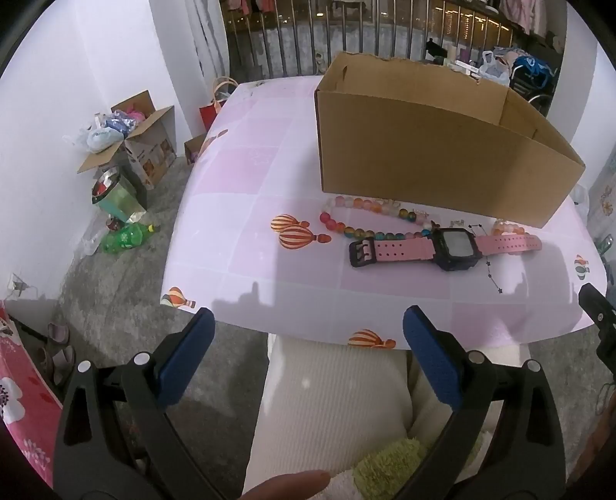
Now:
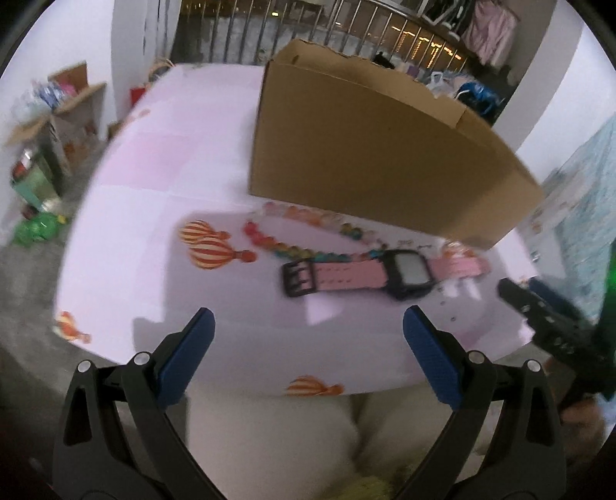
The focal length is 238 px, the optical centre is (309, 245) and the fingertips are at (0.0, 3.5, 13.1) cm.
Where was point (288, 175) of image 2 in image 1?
[350, 173]
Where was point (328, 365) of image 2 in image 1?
[384, 322]
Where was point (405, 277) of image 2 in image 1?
[450, 250]
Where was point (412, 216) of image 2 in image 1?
[462, 199]
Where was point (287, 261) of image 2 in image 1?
[354, 240]
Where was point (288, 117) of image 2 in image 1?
[341, 129]
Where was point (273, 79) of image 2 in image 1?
[322, 104]
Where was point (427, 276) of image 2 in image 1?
[472, 250]
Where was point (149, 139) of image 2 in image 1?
[232, 154]
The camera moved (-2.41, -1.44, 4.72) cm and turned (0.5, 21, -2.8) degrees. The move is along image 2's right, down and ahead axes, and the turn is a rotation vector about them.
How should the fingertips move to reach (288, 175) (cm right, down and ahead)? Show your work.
Same point in image 1: (350, 173)
Lens distortion: too large to triangulate
Estimated depth ≈ 18.7 cm
Right of the camera ≈ -1.7 cm
Down from the camera ≈ -5.8 cm
From the fingertips = (right, down, depth) − fingertips = (-1.7, -5.8, 18.7) − (0.0, 3.5, 13.1) = (-1.7, -9.3, 5.6) cm
Between the fingers? no
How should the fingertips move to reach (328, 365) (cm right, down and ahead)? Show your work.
Same point in image 1: (384, 322)
Lens distortion: too large to triangulate
Estimated depth ≈ 14.2 cm
Right of the camera ≈ 1.2 cm
Down from the camera ≈ 7.9 cm
From the fingertips = (right, down, depth) − fingertips = (1.2, 7.9, 14.2) − (0.0, 3.5, 13.1) = (1.2, 4.4, 1.1) cm
Between the fingers? no
